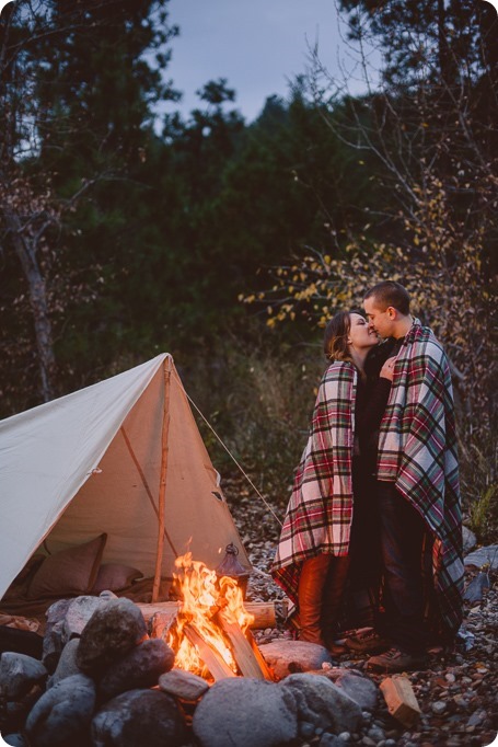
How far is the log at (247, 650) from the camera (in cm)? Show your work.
Endpoints: (220, 612), (253, 678)
Actual size ≈ 34.1 cm
Size in pixels = √((253 - 220)² + (678 - 612)²) = 74 px
Focal length ≈ 740 px
Depth = focal length × actual size / size in pixels = 740 × 34.1 / 74 = 341.0 cm
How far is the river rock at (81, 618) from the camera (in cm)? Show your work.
Endpoints: (99, 596), (65, 642)
Actual size ≈ 28.1 cm
Size in pixels = √((99 - 65)² + (642 - 596)²) = 57 px
Depth = focal length × actual size / size in pixels = 740 × 28.1 / 57 = 364.8 cm
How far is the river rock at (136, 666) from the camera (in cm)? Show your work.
Endpoints: (102, 700), (169, 647)
Actual size ≈ 35.4 cm
Size in pixels = √((169 - 102)² + (700 - 647)²) = 85 px
Depth = focal length × actual size / size in pixels = 740 × 35.4 / 85 = 308.2 cm
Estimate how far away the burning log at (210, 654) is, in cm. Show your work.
Endpoints: (185, 623), (225, 678)
Actual size ≈ 30.8 cm
Size in pixels = √((225 - 185)² + (678 - 623)²) = 68 px
Depth = focal length × actual size / size in pixels = 740 × 30.8 / 68 = 335.2 cm
